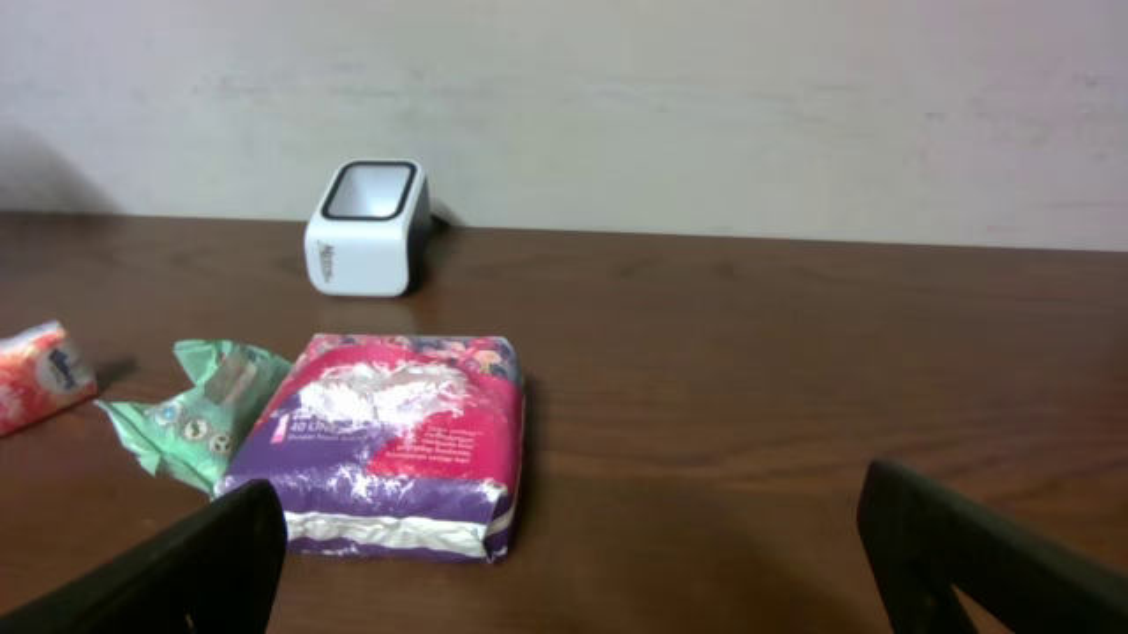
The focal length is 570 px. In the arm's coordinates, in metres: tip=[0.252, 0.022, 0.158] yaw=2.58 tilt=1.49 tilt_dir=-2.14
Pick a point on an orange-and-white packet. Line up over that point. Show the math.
Orange-and-white packet: at (44, 372)
Where the gripper would land: below the image
Error right in the image ~ -0.317 m
Error up in the image ~ 0.220 m
Image right, in the arm's axes = (cos(yaw), sin(yaw)) = (cos(2.58), sin(2.58)) = (-0.846, 0.533)
Image up, in the arm's axes = (-sin(yaw), cos(yaw)) = (-0.533, -0.846)
Move = error right * image right + error up * image up = -0.317 * (-0.846, 0.533) + 0.220 * (-0.533, -0.846) = (0.151, -0.355) m
New position = tip + move = (0.252, 0.022) + (0.151, -0.355) = (0.403, -0.333) m
Distance to move = sqrt(0.151**2 + (-0.355)**2) = 0.386 m
Already lined up (within 0.02 m)? 0.386 >= 0.02, so no
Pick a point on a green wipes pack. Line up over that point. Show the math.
Green wipes pack: at (182, 434)
Where the gripper would land: below the image
Error right in the image ~ -0.193 m
Error up in the image ~ 0.157 m
Image right, in the arm's axes = (cos(yaw), sin(yaw)) = (cos(2.58), sin(2.58)) = (-0.846, 0.533)
Image up, in the arm's axes = (-sin(yaw), cos(yaw)) = (-0.533, -0.846)
Move = error right * image right + error up * image up = -0.193 * (-0.846, 0.533) + 0.157 * (-0.533, -0.846) = (0.080, -0.236) m
New position = tip + move = (0.252, 0.022) + (0.080, -0.236) = (0.332, -0.214) m
Distance to move = sqrt(0.080**2 + (-0.236)**2) = 0.249 m
Already lined up (within 0.02 m)? 0.249 >= 0.02, so no
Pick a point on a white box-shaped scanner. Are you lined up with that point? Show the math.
White box-shaped scanner: at (371, 222)
Where the gripper would land: below the image
Error right in the image ~ -0.157 m
Error up in the image ~ 0.382 m
Image right, in the arm's axes = (cos(yaw), sin(yaw)) = (cos(2.58), sin(2.58)) = (-0.846, 0.533)
Image up, in the arm's axes = (-sin(yaw), cos(yaw)) = (-0.533, -0.846)
Move = error right * image right + error up * image up = -0.157 * (-0.846, 0.533) + 0.382 * (-0.533, -0.846) = (-0.071, -0.407) m
New position = tip + move = (0.252, 0.022) + (-0.071, -0.407) = (0.181, -0.385) m
Distance to move = sqrt((-0.071)**2 + (-0.407)**2) = 0.413 m
Lined up (within 0.02 m)? 0.413 >= 0.02, so no
